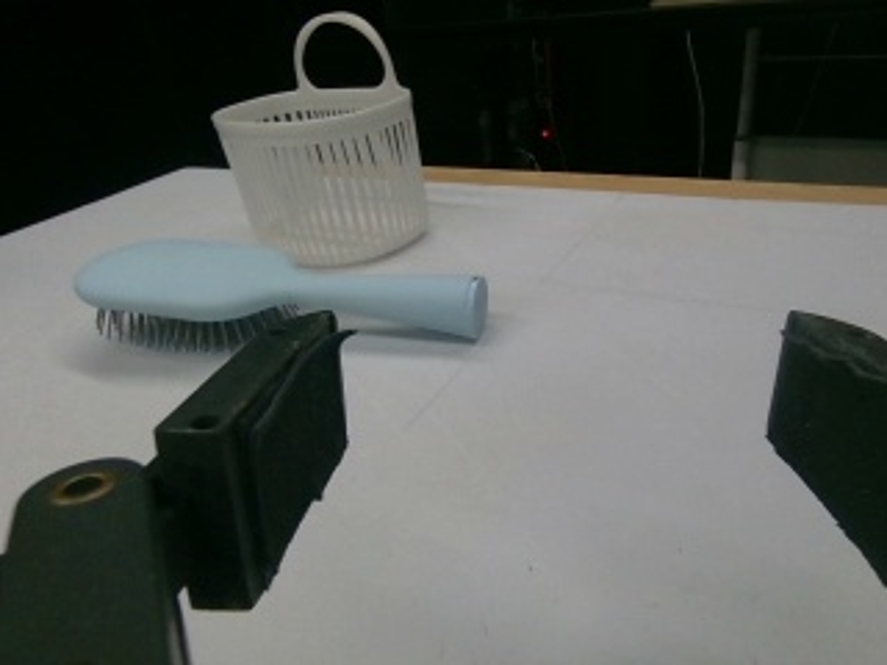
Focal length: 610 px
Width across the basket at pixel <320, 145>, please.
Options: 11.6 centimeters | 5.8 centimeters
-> 11.6 centimeters
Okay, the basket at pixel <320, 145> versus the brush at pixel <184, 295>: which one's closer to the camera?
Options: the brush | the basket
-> the brush
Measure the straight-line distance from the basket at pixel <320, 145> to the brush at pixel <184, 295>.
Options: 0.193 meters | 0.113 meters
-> 0.113 meters
